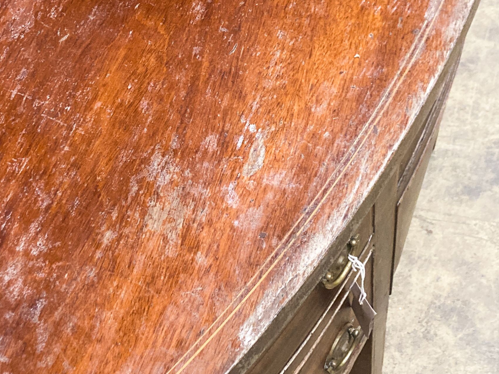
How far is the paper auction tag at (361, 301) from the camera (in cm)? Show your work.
Endpoints: (349, 253), (369, 333)
Real size ≈ 8.8 cm
Apparent size = √((369 − 349)² + (333 − 253)²) = 82 px
Focal length ≈ 900 px
Distance from the camera = focal length × real size / apparent size = 900 × 8.8 / 82 = 96.6 cm
